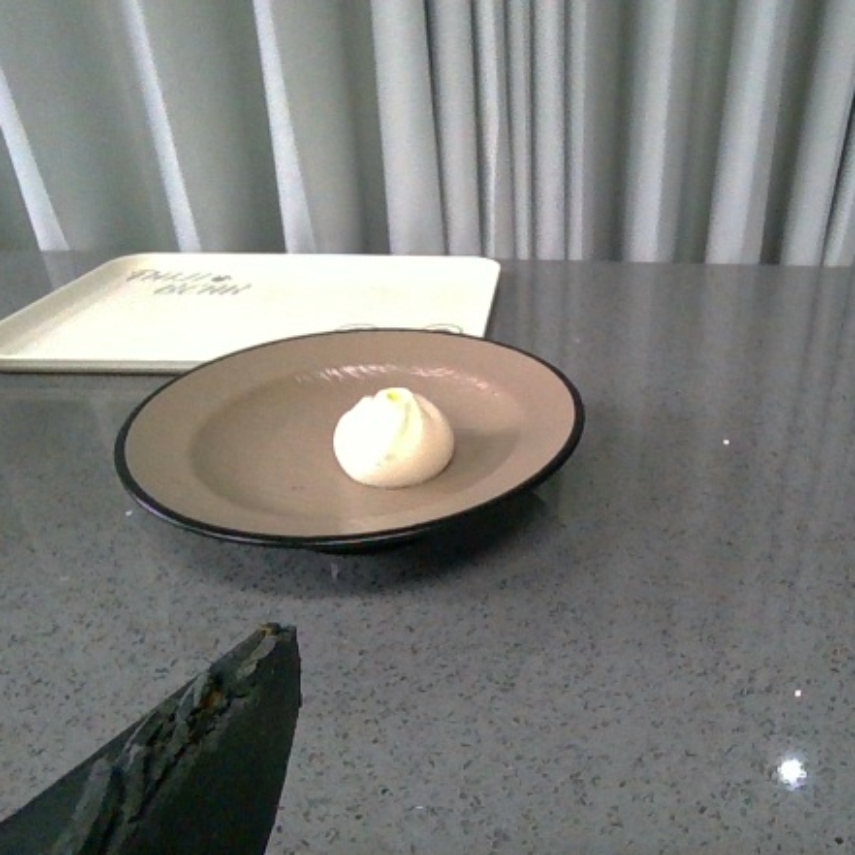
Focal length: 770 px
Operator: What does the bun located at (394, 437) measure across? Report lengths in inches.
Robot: Roughly 2.2 inches.
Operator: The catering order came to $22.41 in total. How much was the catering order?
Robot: $22.41
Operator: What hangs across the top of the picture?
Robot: It is a pale grey curtain with vertical folds.
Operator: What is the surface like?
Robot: It is a shiny, speckled grey countertop.
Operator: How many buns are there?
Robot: There is one bun.
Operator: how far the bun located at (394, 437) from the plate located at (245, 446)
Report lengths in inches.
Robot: My estimate is 3.6 inches.
